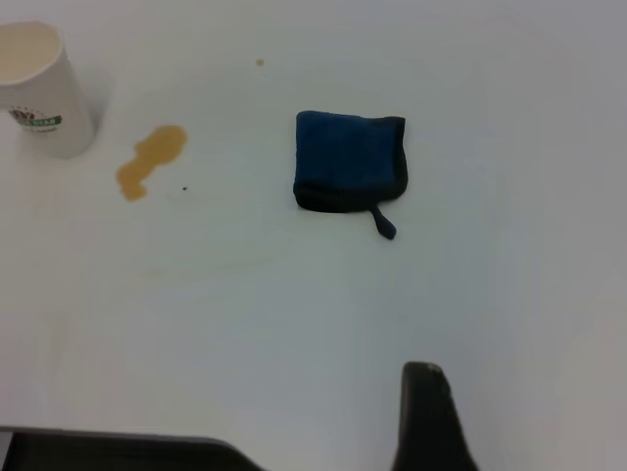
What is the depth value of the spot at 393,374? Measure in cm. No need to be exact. The camera depth at the spot at 393,374 is 49 cm.
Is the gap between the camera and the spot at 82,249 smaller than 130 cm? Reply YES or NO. YES
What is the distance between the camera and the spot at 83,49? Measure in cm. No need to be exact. The spot at 83,49 sits 72 cm from the camera.
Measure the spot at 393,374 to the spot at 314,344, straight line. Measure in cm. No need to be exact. The spot at 314,344 lies at a distance from the spot at 393,374 of about 7 cm.
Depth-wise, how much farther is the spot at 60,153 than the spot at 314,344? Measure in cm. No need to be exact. Subtracting the depth of the spot at 314,344 from that of the spot at 60,153 gives 11 cm.
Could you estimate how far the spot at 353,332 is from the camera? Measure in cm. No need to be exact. From the look of it, the spot at 353,332 is 51 cm from the camera.
